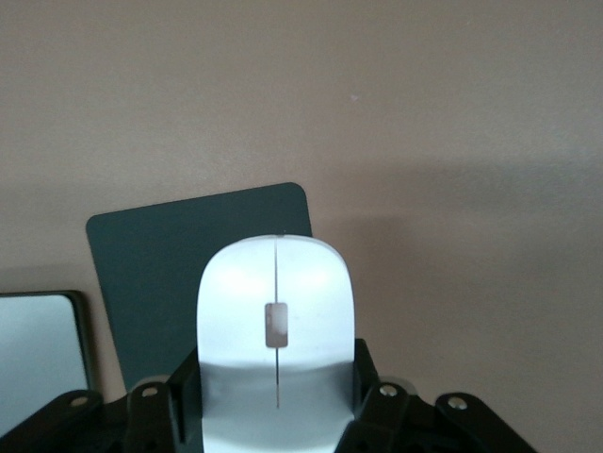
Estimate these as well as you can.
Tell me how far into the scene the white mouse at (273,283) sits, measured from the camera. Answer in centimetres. Approximately 12.9 centimetres.
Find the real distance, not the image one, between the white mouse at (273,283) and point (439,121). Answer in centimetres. Straight line: 17.4 centimetres.
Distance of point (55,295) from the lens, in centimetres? Estimated at 26.3 centimetres.
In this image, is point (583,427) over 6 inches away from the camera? Yes.
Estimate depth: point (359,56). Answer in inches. The camera is 9.3 inches from point (359,56).
